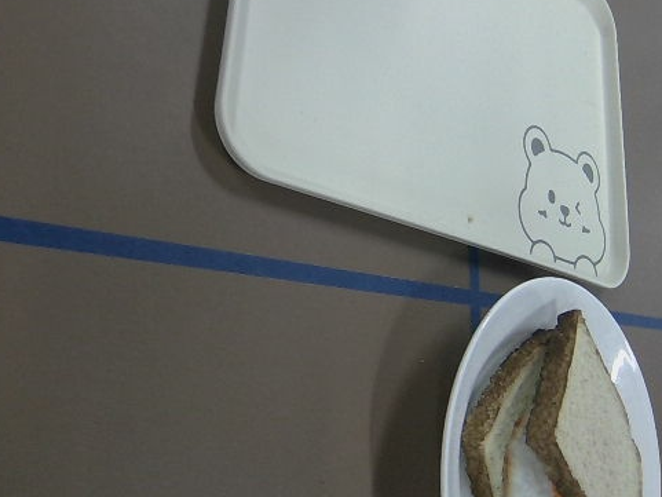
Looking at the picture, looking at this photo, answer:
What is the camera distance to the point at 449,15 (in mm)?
442

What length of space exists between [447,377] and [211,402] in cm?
16.3

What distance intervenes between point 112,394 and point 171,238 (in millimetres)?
72

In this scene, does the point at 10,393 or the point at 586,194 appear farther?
the point at 586,194

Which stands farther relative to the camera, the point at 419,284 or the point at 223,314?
the point at 419,284

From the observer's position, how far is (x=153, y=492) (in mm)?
268

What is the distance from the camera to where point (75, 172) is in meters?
0.26

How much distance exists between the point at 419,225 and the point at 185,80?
0.522 feet

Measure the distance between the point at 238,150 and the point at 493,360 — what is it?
194mm

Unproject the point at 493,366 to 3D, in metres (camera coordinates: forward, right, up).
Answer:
(0.386, 0.095, -0.069)

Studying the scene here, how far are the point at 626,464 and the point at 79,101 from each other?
0.39 meters

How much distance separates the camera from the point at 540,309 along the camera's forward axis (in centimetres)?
41.1

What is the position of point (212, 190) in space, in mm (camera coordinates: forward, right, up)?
(305, -57, 28)

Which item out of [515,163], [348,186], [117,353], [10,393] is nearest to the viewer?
[10,393]

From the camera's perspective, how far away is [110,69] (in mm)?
279

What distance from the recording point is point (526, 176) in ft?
1.56

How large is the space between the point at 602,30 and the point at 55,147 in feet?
1.64

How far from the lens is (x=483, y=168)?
1.454 feet

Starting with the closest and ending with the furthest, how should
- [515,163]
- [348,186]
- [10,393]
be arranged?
1. [10,393]
2. [348,186]
3. [515,163]

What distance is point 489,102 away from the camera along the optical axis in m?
0.46

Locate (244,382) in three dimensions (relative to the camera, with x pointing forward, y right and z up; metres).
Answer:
(0.303, -0.041, -0.063)

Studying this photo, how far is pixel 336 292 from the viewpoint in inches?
13.65
